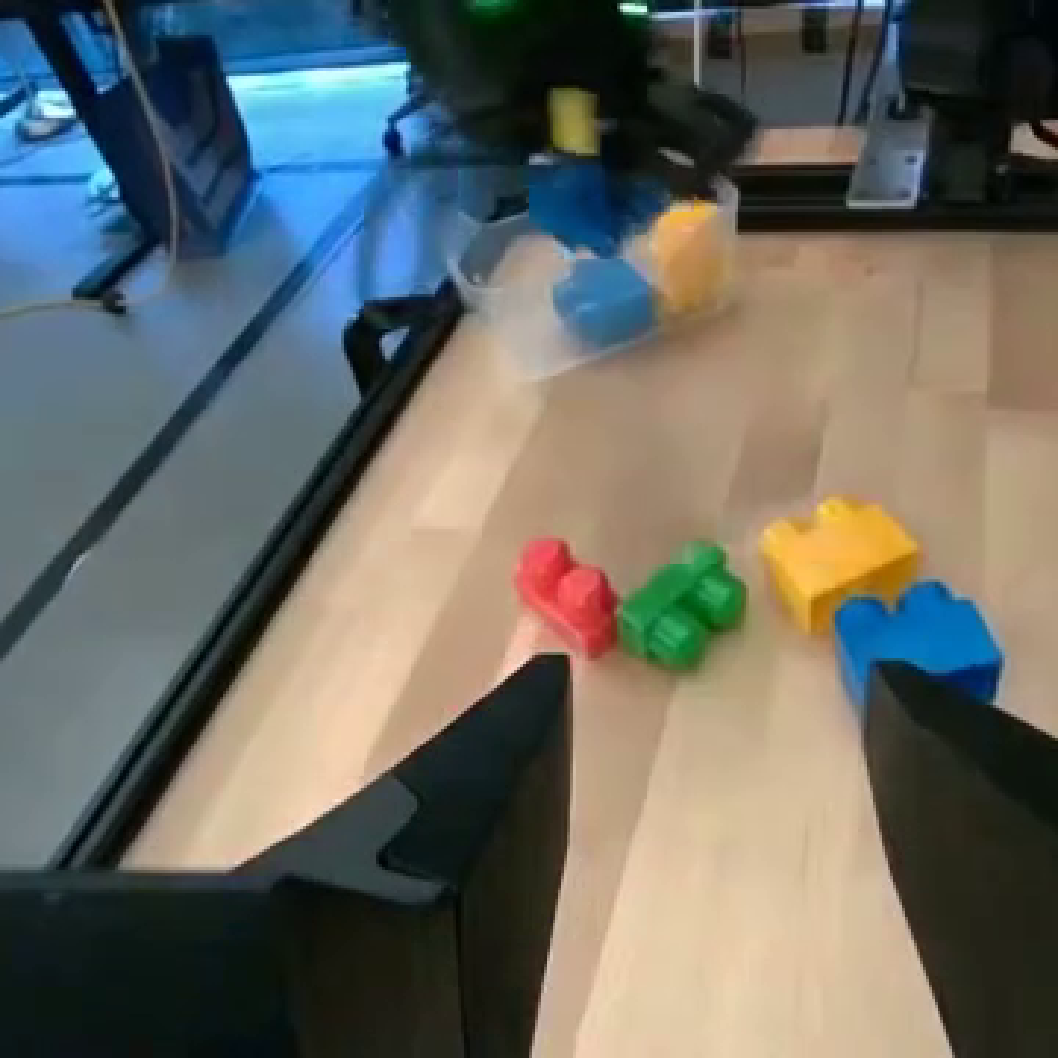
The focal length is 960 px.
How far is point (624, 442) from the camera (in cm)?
61.0
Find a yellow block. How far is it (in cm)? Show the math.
Location: (844, 553)
Opposite edges: (775, 587), (901, 529)
Size in the image = √((901 − 775)² + (587 − 529)²) = 139 px
Real size ≈ 6.9 cm
Depth = focal length × real size ÷ size in the image = 960 × 6.9 ÷ 139 = 47.7 cm
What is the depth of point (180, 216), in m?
2.739
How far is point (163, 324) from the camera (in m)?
2.535
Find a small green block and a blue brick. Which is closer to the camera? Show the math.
Small green block: at (689, 603), depth ≈ 48.5 cm
Blue brick: at (930, 633), depth ≈ 43.5 cm
Depths: 43.5 < 48.5
Answer: blue brick
